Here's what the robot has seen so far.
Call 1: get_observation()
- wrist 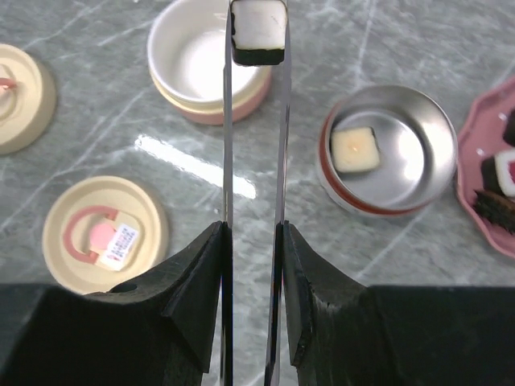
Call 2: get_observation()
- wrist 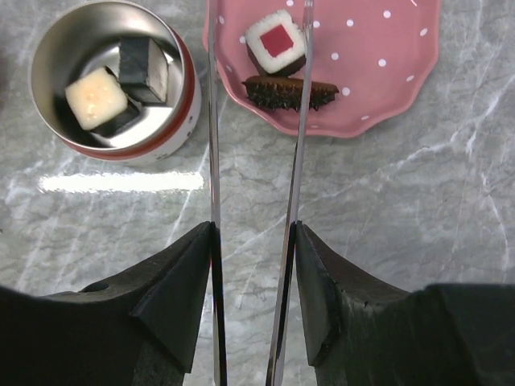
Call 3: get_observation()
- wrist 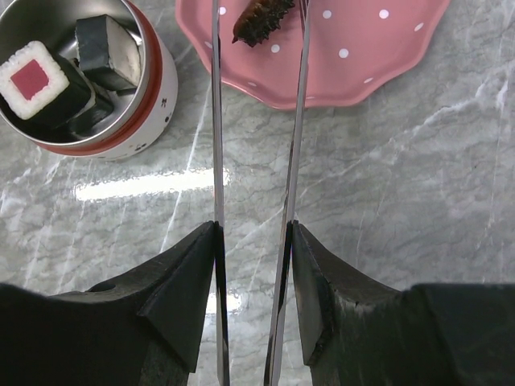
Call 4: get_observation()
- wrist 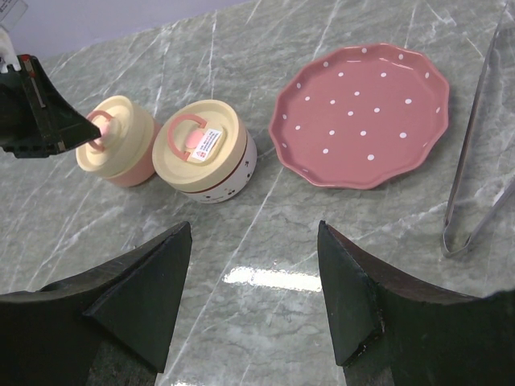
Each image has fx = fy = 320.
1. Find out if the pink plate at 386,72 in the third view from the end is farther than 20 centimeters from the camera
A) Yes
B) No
A) Yes
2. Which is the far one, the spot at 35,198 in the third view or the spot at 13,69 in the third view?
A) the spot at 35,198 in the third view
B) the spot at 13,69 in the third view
A) the spot at 35,198 in the third view
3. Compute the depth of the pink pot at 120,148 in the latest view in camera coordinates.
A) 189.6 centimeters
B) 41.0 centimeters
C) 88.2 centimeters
B) 41.0 centimeters
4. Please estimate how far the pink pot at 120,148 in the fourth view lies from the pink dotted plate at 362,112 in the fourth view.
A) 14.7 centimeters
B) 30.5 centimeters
B) 30.5 centimeters
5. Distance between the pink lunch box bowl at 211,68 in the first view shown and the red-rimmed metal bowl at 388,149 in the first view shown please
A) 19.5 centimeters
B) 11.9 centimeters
A) 19.5 centimeters
